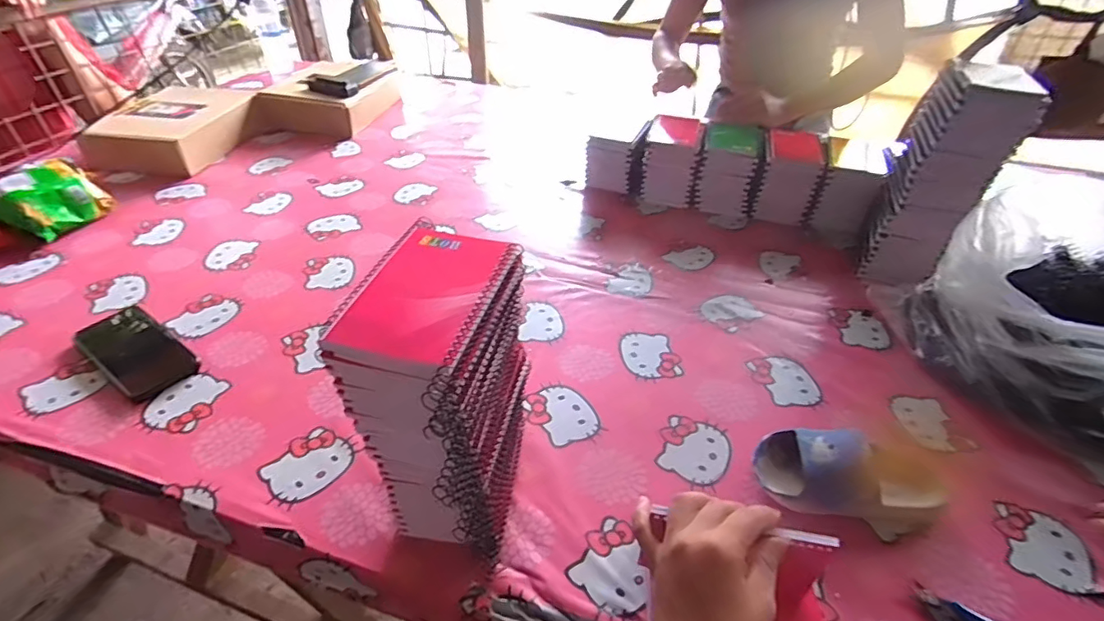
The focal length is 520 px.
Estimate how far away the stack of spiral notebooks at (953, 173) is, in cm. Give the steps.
Edge pixels: (1014, 65), (860, 276)
Real span across the view ≈ 35.1 cm
Span in pixels = √((1014 - 860)² + (276 - 65)²) = 261 px
Depth = focal length × real span / span in pixels = 520 × 35.1 / 261 = 69.9 cm
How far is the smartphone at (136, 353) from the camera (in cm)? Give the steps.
Edge pixels: (73, 338), (200, 368)
Real span across the view ≈ 15.8 cm
Span in pixels = √((200 - 73)² + (368 - 338)²) = 130 px
Depth = focal length × real span / span in pixels = 520 × 15.8 / 130 = 63.2 cm
